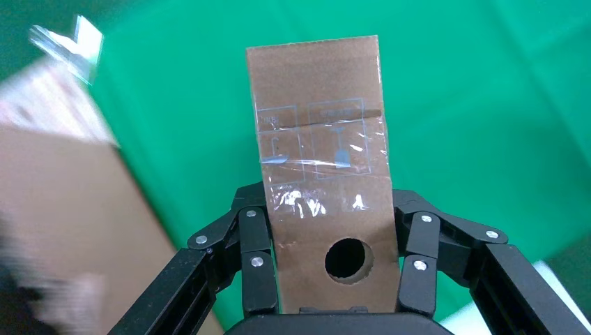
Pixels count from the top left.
How far apart are the surface at (460, 248) and the surface at (263, 308) in real space, point to point? roughly 7.5 cm
Between the surface at (263, 308) and the surface at (460, 248), which is nearer the lens? I'd say the surface at (263, 308).
